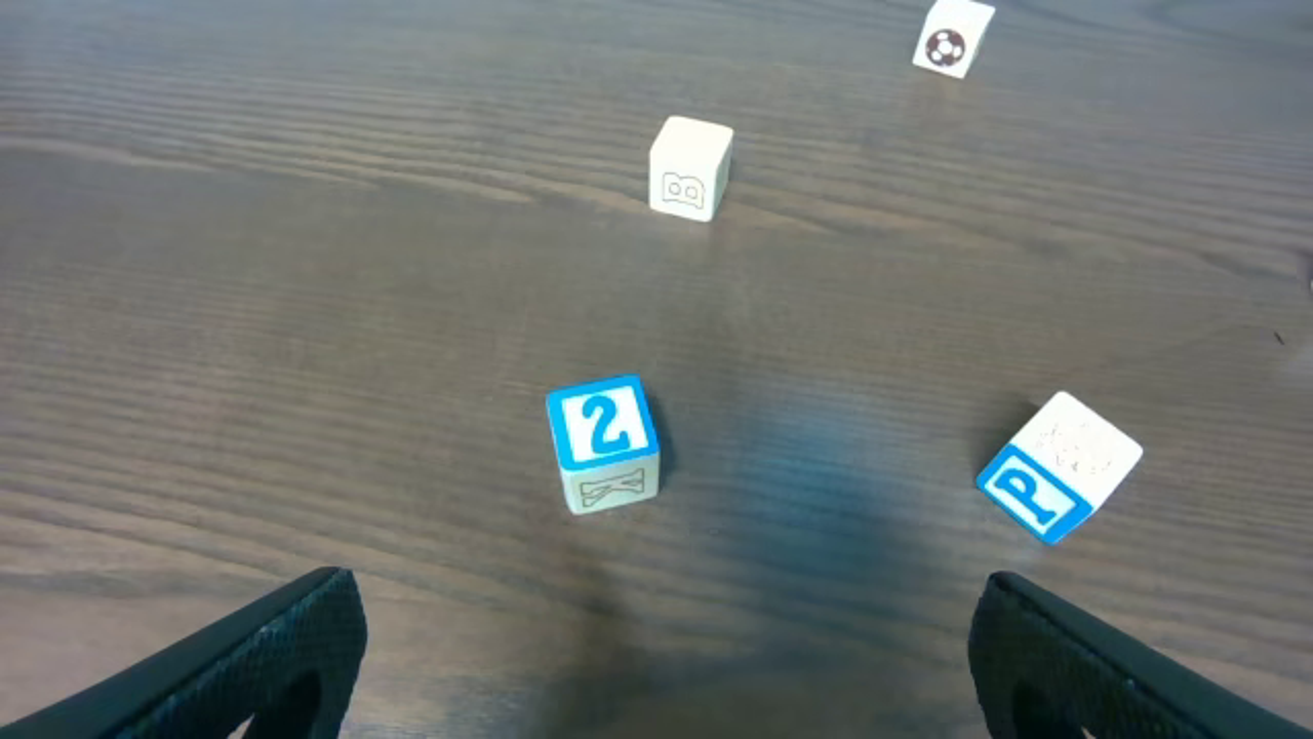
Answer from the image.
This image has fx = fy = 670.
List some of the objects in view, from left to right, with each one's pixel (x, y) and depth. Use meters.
- white block: [608, 450]; 0.197 m
- white block: [690, 161]; 0.279 m
- white block: [1067, 460]; 0.200 m

